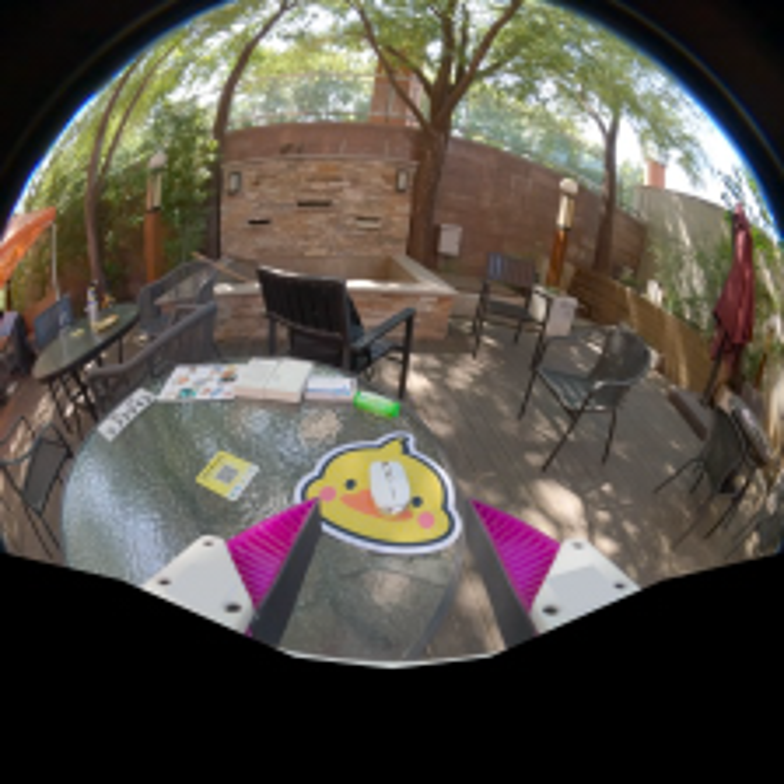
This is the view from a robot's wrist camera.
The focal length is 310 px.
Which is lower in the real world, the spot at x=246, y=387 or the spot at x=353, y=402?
The spot at x=353, y=402
